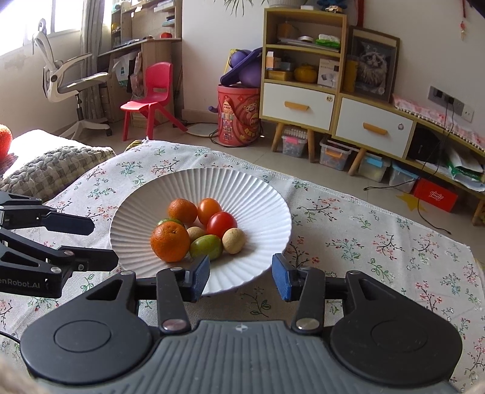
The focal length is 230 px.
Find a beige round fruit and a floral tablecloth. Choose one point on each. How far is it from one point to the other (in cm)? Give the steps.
Beige round fruit: pixel (233, 240), depth ≈ 22.7 cm
Floral tablecloth: pixel (379, 243), depth ≈ 28.1 cm
Offset across the image ≈ 20.9 cm
Depth offset = 28.1 - 22.7 = 5.4 cm
Total distance = √(offset across the image² + depth offset²) = √(20.9² + 5.4²) = 21.6 cm
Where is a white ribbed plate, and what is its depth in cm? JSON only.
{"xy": [257, 194], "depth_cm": 29.8}
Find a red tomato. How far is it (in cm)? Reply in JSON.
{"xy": [221, 224], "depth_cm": 24.7}
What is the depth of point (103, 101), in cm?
163.3
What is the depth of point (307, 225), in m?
0.30
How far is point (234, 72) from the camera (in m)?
1.05
